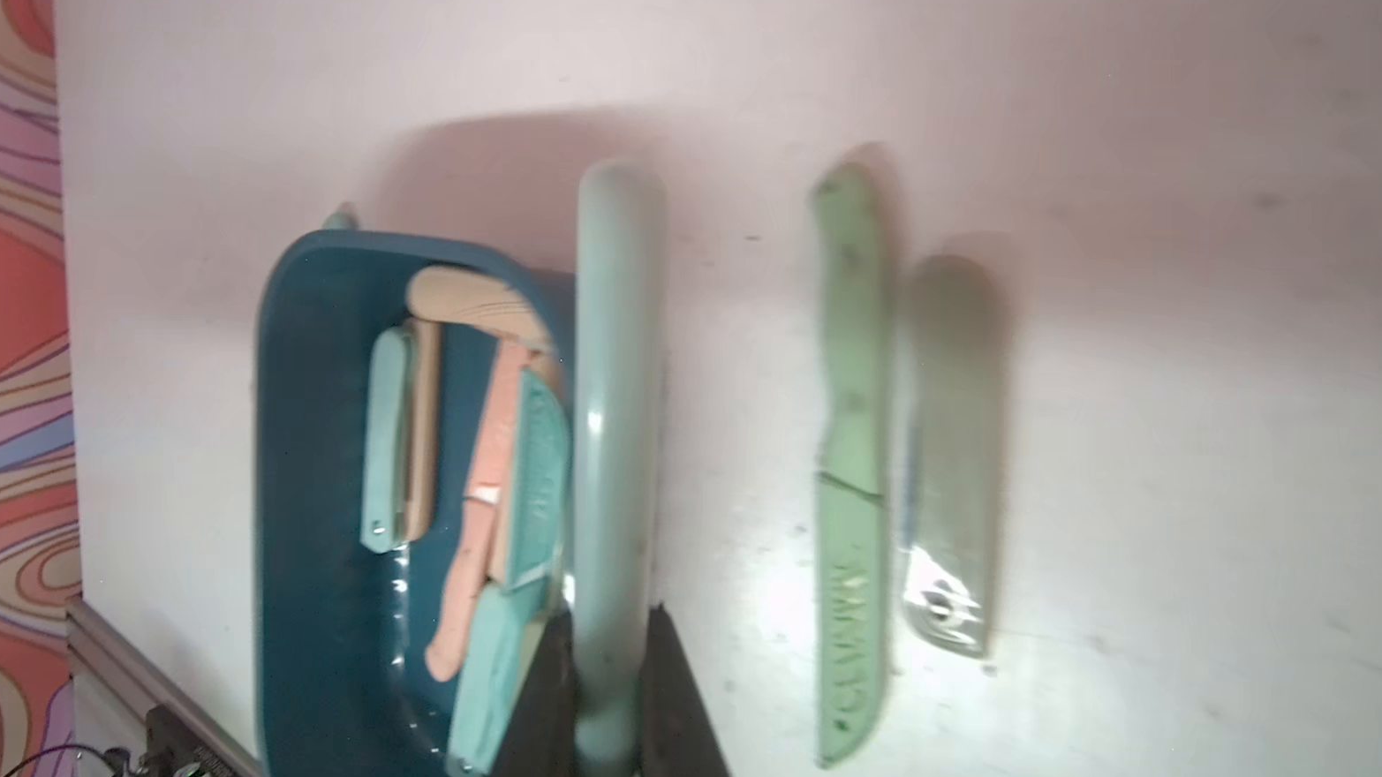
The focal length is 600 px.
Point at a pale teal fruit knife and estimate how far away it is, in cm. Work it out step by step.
Pixel: (615, 375)
Opposite edges: (573, 498), (658, 499)
Apparent size = √((658 - 573)² + (499 - 498)²) = 85 px
Real size ≈ 1.3 cm
Depth = focal length × real size / apparent size = 600 × 1.3 / 85 = 9.2 cm
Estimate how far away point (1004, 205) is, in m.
0.160
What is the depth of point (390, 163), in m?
0.298
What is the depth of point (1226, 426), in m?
0.137
